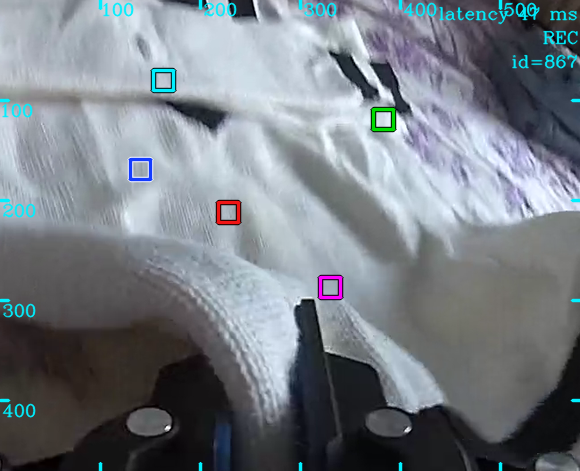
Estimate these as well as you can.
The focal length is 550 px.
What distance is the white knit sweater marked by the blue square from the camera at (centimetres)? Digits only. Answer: 25
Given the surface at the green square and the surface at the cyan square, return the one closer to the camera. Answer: surface at the cyan square
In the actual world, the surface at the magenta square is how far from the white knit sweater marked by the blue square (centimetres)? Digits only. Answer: 11
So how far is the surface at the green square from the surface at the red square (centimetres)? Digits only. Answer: 18
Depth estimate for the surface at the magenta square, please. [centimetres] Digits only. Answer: 26
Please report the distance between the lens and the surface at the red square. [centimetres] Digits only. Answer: 26
